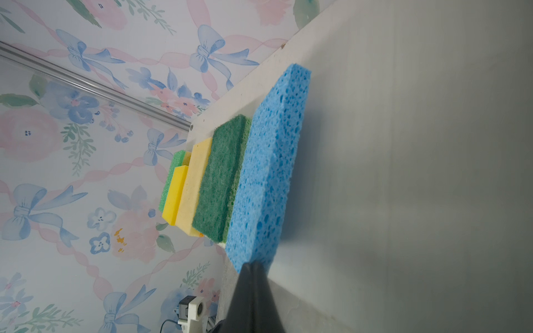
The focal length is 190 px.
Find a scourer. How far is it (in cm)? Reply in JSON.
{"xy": [230, 136], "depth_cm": 19.3}
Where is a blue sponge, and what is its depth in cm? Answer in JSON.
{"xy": [258, 215], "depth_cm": 9.6}
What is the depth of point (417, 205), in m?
0.074
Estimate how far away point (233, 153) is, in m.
0.182
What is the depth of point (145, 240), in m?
0.690
